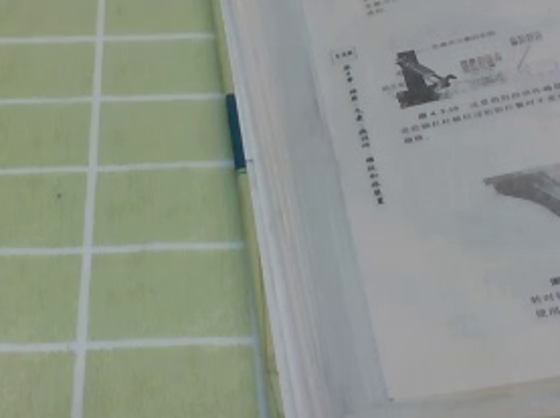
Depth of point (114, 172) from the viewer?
410 millimetres from the camera.
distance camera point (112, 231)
Maybe 386 millimetres.
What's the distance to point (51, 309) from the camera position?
Depth: 359 millimetres.
